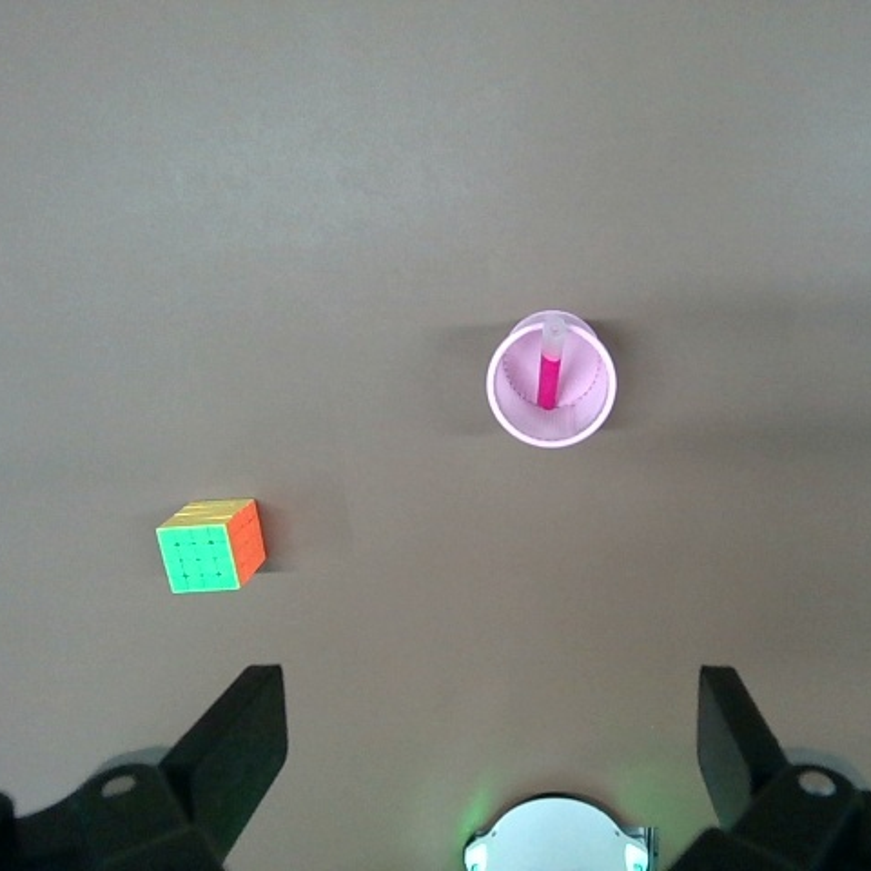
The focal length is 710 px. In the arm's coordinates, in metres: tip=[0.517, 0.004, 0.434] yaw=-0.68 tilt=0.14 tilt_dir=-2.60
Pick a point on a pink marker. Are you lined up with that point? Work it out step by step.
Pink marker: pixel (554, 325)
Spot straight below the gripper: (549, 404)
Offset right in the image ≈ 0.007 m
Offset up in the image ≈ 0.069 m
Image right, in the arm's axes = (cos(yaw), sin(yaw)) = (cos(-0.68), sin(-0.68)) = (0.778, -0.629)
Image up, in the arm's axes = (-sin(yaw), cos(yaw)) = (0.629, 0.778)
Move = offset right * image right + offset up * image up = 0.007 * (0.778, -0.629) + 0.069 * (0.629, 0.778) = (0.049, 0.049) m
Target = tip + move = (0.517, 0.004) + (0.049, 0.049) = (0.566, 0.053) m
Distance to move = sqrt(0.049^2 + 0.049^2) = 0.069 m
Lined up (within 0.02 m)? 0.069 >= 0.02, so no
